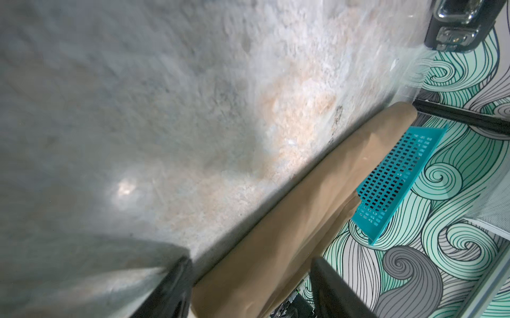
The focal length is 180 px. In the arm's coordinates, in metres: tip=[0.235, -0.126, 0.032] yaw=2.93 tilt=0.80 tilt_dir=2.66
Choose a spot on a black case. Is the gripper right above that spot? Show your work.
Black case: at (463, 24)
Going straight down, the gripper lands at: (226, 233)
Offset right in the image ≈ 0.367 m
Offset up in the image ≈ 0.086 m
Image right, in the arm's axes = (cos(yaw), sin(yaw)) = (cos(2.93), sin(2.93)) = (-0.978, 0.210)
Image up, in the arm's axes = (-sin(yaw), cos(yaw)) = (-0.210, -0.978)
Move = offset right × image right + offset up × image up = 0.367 × (-0.978, 0.210) + 0.086 × (-0.210, -0.978) = (-0.377, -0.007) m
New position = tip + move = (0.235, -0.126) + (-0.377, -0.007) = (-0.142, -0.133) m
Distance to move = √((-0.377)² + (-0.007)²) = 0.377 m
Lined up (within 0.02 m)? 0.377 ≥ 0.02, so no
